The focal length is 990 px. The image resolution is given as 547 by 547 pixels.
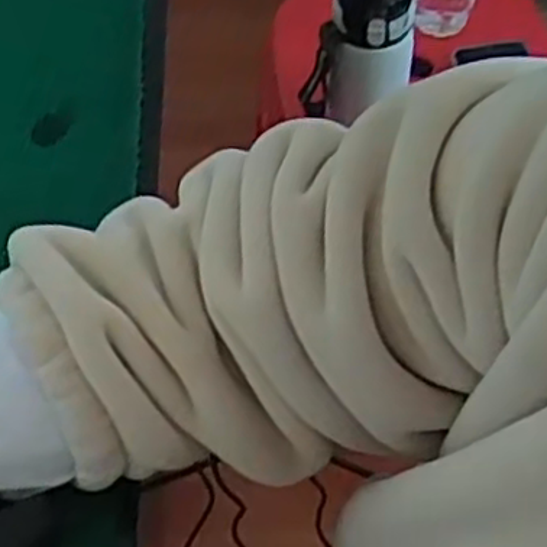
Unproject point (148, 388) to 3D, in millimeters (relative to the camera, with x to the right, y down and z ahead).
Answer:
(-50, 45, 394)

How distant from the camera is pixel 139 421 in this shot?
400 millimetres

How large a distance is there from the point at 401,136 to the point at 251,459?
157 mm

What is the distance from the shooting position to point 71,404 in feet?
1.285

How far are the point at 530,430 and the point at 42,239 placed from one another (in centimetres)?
20.8

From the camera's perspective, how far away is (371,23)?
2.606ft

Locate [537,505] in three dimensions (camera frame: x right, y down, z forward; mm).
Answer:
(78, 69, 302)

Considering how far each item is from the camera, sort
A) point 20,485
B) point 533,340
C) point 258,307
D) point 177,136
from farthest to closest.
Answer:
point 177,136 > point 20,485 > point 258,307 > point 533,340

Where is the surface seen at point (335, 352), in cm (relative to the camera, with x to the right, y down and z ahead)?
(2.2, 2.8, 35.6)

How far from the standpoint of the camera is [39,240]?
0.406 meters

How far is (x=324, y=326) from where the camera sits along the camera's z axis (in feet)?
1.160

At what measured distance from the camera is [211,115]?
1536mm

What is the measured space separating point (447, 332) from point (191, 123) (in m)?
1.238

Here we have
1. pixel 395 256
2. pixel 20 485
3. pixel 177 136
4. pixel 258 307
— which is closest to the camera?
pixel 395 256

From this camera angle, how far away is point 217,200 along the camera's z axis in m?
0.394

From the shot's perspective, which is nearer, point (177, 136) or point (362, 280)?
point (362, 280)

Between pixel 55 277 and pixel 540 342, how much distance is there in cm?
19.2

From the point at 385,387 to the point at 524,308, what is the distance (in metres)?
0.081

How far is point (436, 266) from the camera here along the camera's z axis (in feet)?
1.083

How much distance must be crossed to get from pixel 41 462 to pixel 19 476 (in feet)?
0.041

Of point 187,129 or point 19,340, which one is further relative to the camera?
point 187,129

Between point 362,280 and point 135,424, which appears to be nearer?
point 362,280

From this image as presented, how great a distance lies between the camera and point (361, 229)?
356 mm
